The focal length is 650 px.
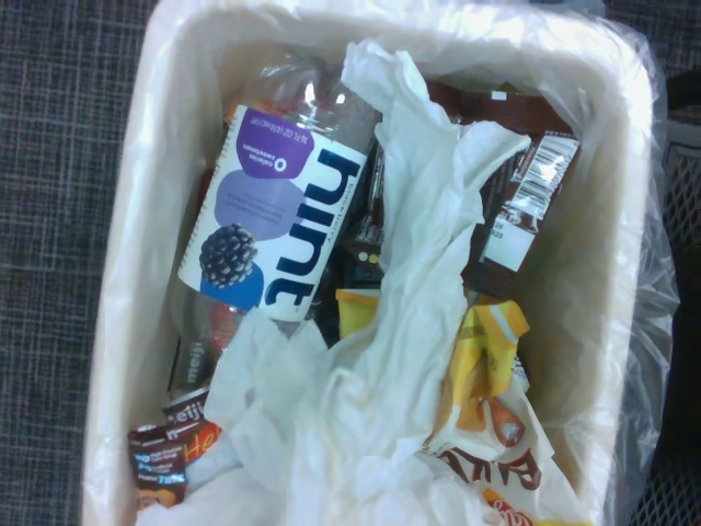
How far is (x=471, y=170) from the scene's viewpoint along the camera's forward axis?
0.938 feet

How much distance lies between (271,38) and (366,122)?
0.179 feet

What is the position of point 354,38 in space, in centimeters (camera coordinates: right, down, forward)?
(-0.3, -9.6, 27.8)

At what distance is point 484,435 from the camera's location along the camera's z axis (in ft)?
0.967

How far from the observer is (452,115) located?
0.973 ft

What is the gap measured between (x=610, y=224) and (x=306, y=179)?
130 mm

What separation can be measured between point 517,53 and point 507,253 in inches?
3.33

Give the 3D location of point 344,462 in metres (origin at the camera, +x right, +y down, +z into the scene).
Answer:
(-0.007, 0.087, 0.291)

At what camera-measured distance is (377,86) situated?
281mm

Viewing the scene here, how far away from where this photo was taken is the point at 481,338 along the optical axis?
286mm

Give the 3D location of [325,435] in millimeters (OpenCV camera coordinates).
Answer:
(-15, 76, 294)

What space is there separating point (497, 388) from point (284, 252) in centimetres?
11.1

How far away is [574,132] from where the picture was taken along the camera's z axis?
11.44 inches

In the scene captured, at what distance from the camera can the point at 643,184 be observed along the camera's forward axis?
27.0cm

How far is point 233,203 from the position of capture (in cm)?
28.9

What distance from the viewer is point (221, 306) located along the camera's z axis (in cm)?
30.7

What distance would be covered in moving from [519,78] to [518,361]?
5.11 inches

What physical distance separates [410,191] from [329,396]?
100 mm
